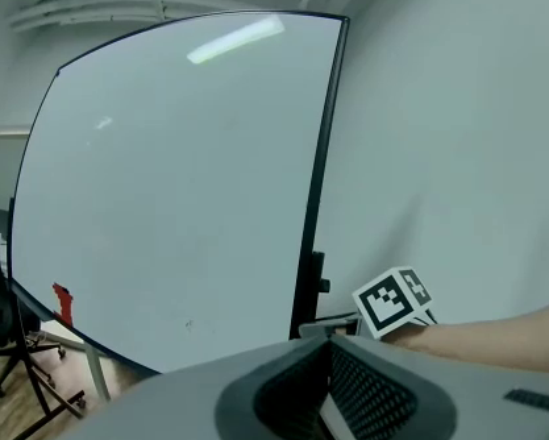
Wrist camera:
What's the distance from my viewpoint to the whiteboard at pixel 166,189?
38.1 cm
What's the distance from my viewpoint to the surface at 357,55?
126.4 cm
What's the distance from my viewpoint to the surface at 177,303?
36.1 cm
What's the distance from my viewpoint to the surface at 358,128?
110.0 cm
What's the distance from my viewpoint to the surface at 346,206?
109.2 cm
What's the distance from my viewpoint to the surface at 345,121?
128.0 cm
